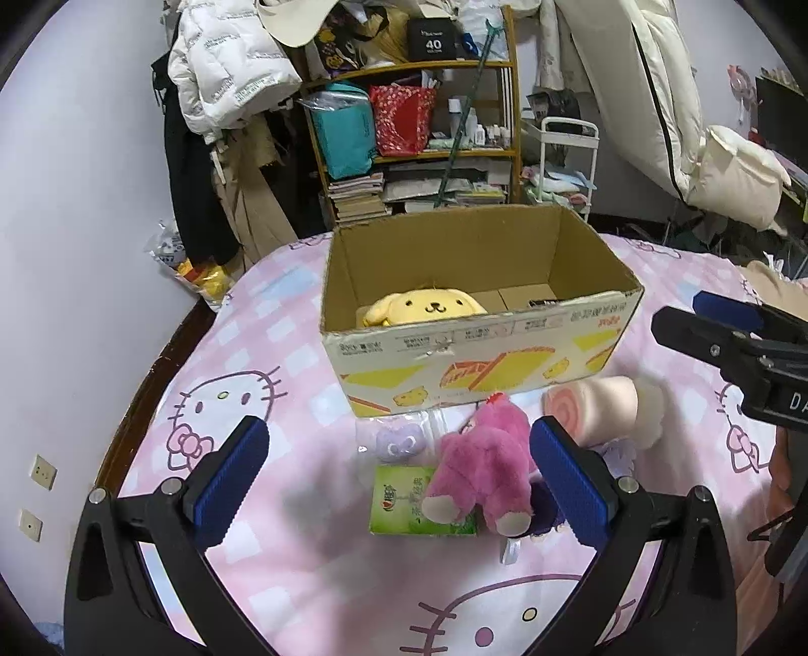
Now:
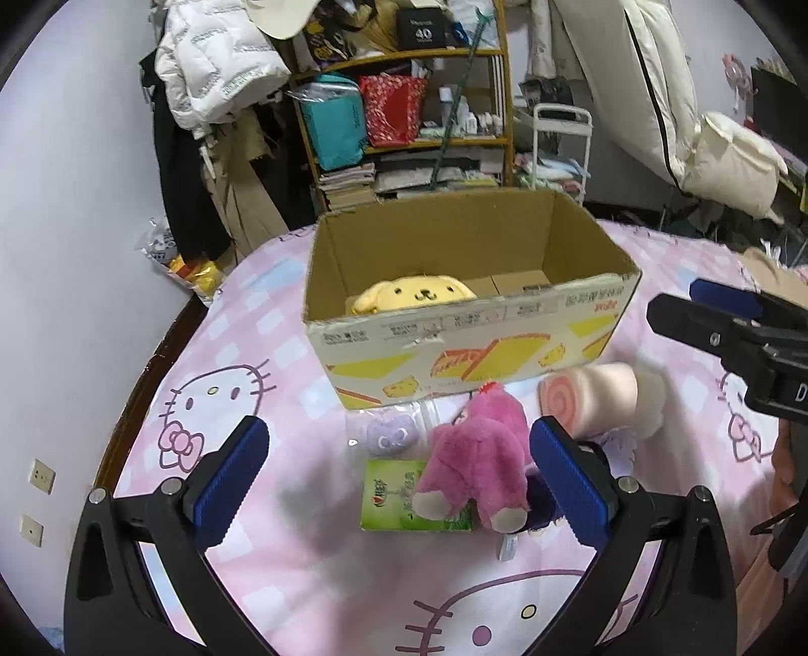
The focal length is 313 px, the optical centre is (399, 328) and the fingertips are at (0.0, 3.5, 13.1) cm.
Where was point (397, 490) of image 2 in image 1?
[405, 496]
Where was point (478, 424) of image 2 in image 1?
[485, 433]
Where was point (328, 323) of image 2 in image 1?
[345, 334]
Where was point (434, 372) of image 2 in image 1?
[443, 382]
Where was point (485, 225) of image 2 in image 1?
[493, 240]
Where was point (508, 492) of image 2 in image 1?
[512, 497]
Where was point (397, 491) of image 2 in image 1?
[405, 496]
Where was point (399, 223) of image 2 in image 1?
[410, 237]
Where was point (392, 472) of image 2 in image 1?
[401, 477]
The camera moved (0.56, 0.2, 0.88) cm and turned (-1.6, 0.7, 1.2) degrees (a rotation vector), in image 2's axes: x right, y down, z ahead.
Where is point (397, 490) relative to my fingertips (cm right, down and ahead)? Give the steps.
Match in image 1: (405, 496)
Lens distortion: too large to triangulate
Depth by eye ≈ 19.0 cm
Right of the camera ≈ -0.2 cm
Down from the camera ≈ 10.9 cm
From the fingertips = (right, down, depth) - fingertips = (-0.2, 10.9, 19.0) - (0.0, 3.5, 13.1) = (-0.2, 7.4, 5.9) cm
Between the fingers? no
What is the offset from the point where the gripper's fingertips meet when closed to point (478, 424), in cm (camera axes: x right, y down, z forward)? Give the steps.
Match in image 1: (485, 433)
Lens distortion: small
With the camera's turn undone = (485, 433) rotated by (1.6, -0.7, -1.2) degrees = (482, 421)
Disparity in x = 482 - 478 = 4 px, too small to triangulate
Depth by eye ≈ 16.5 cm
Right of the camera ≈ 4.4 cm
Down from the camera ≈ 5.3 cm
From the fingertips = (right, down, depth) - fingertips = (4.4, 5.3, 16.5) - (0.0, 3.5, 13.1) = (4.4, 1.8, 3.4) cm
Between the fingers? no
